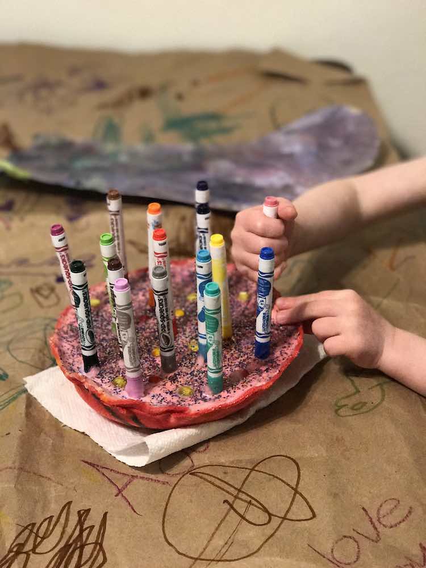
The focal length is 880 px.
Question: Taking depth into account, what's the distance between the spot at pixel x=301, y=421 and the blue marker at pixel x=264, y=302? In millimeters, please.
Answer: Just about 113 mm.

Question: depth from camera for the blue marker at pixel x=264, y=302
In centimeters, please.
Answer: Approximately 71.2 cm.

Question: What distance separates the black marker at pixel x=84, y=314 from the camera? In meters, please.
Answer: The black marker at pixel x=84, y=314 sits about 0.708 m away.

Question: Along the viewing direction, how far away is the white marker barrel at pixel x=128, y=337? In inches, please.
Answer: Roughly 27.2 in.

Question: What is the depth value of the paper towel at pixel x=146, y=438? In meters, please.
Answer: It's roughly 0.709 m from the lens.

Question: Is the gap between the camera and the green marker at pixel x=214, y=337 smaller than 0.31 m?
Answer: No

